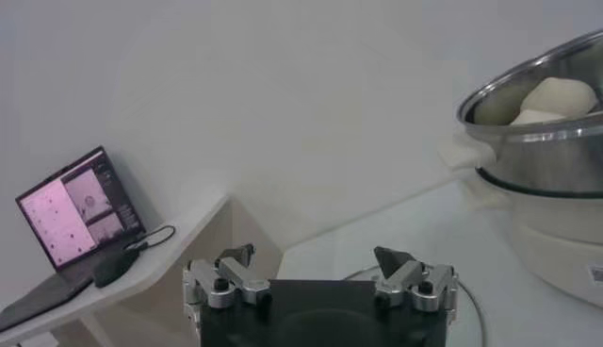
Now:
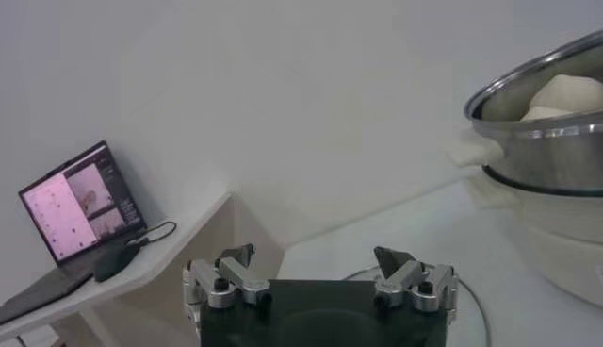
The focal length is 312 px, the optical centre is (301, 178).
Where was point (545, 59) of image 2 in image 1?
[535, 63]
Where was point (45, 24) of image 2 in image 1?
[40, 30]
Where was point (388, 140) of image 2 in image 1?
[384, 141]
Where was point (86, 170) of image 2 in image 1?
[83, 175]
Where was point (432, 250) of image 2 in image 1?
[429, 250]
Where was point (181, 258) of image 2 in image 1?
[181, 262]
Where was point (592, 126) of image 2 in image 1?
[580, 131]
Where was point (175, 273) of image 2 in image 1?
[175, 278]
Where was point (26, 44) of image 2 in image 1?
[21, 51]
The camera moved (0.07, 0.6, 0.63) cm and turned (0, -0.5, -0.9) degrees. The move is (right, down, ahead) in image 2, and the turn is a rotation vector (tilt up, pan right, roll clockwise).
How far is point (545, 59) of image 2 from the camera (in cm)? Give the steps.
In image 1: (535, 63)
Lens distortion: small
Without the rotation = (535, 63) rotated by (0, 0.5, 0.9) degrees = (541, 66)
Disparity in y = 66 − 59 = 7 px, too small to triangulate
Depth ≈ 42.5 cm
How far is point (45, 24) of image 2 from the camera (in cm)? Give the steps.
In image 1: (40, 30)
Lens distortion: small
Without the rotation = (40, 30) rotated by (0, 0.5, 0.9) degrees = (47, 27)
Disparity in y = 27 − 24 = 3 px, too small to triangulate
Depth ≈ 78.1 cm
